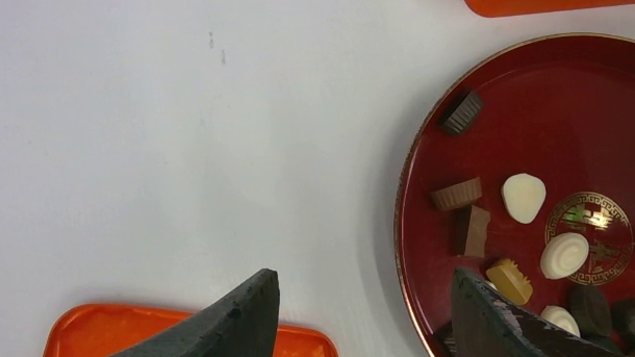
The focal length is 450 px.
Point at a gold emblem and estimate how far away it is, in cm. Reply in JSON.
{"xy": [587, 214], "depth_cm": 33.5}
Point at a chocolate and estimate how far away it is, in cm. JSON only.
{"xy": [590, 310], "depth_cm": 31.1}
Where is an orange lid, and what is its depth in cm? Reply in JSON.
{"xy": [97, 329], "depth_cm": 29.2}
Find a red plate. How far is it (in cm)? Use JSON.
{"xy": [606, 119], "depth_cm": 35.0}
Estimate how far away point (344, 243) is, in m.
0.318
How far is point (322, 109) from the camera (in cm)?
33.0
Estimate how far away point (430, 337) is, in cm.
30.0
